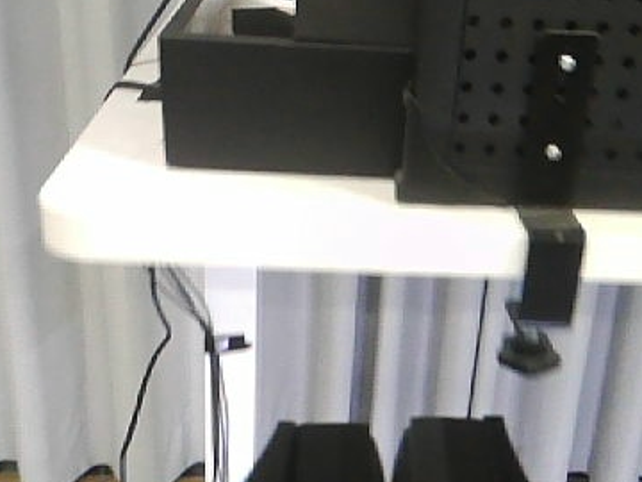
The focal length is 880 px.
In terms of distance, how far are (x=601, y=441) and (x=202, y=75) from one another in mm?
1131

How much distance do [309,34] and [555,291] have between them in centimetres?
18.7

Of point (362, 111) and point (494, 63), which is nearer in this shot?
point (494, 63)

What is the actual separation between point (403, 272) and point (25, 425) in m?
1.074

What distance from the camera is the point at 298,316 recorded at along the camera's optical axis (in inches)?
51.92

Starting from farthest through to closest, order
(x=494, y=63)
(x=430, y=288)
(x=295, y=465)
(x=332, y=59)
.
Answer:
(x=430, y=288) > (x=332, y=59) > (x=494, y=63) > (x=295, y=465)

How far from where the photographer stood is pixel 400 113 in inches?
18.59

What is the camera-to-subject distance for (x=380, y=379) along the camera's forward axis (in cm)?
130.0

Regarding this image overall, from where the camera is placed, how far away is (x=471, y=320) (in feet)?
4.138

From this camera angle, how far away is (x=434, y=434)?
0.109m

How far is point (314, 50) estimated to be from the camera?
0.459 metres

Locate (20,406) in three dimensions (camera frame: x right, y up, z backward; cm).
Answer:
(-44.6, -24.7, -135.4)

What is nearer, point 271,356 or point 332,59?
point 332,59

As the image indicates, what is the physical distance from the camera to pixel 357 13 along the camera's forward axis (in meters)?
0.466

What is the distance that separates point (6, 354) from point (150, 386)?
210 millimetres

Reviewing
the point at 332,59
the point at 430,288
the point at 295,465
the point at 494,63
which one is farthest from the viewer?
the point at 430,288

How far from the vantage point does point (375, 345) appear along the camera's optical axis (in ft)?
4.230

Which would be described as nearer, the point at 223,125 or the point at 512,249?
the point at 512,249

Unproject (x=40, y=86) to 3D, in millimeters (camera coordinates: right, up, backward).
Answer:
(-371, 205, -1210)

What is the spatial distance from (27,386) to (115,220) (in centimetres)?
98.1

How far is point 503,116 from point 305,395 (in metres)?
0.999

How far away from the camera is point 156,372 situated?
137.0 centimetres

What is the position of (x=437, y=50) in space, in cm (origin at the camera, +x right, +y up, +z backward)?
(5.7, 9.3, -42.8)
